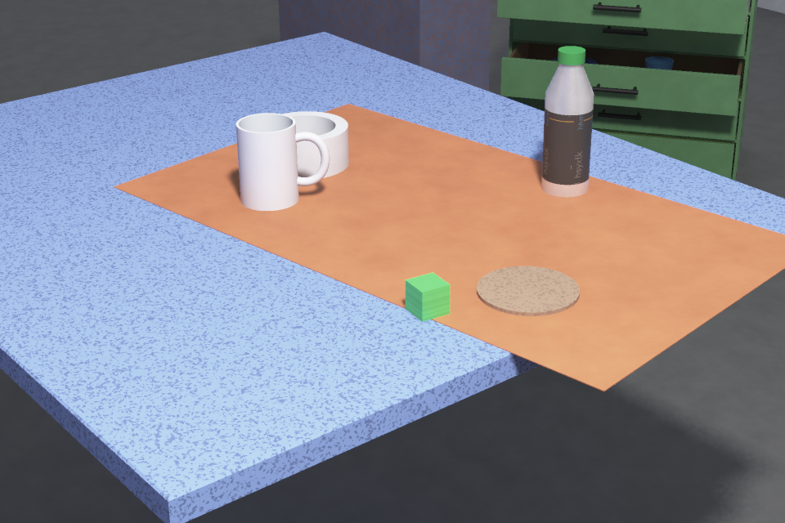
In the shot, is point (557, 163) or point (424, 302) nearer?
point (424, 302)

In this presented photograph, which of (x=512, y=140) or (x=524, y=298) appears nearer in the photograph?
(x=524, y=298)

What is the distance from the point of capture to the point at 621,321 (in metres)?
1.25

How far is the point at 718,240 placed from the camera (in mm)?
1408

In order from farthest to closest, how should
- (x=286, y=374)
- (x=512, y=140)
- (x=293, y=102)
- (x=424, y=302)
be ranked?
(x=293, y=102), (x=512, y=140), (x=424, y=302), (x=286, y=374)

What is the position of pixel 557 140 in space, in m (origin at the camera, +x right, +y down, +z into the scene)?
(0.184, -0.135, 1.492)

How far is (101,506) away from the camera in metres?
2.08

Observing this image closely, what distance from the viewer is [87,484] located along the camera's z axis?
7.017ft

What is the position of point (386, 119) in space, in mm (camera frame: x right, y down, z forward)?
(-8, -187, 1757)

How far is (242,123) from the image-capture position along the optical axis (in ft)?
4.89

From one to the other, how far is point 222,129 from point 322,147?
0.29 m

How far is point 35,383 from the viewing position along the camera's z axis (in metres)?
1.17

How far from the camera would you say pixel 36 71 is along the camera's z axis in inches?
161.67

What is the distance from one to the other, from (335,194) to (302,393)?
434 millimetres

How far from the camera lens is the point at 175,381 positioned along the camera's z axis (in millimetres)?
1159

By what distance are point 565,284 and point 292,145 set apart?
359 millimetres

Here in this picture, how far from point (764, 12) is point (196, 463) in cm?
401.2
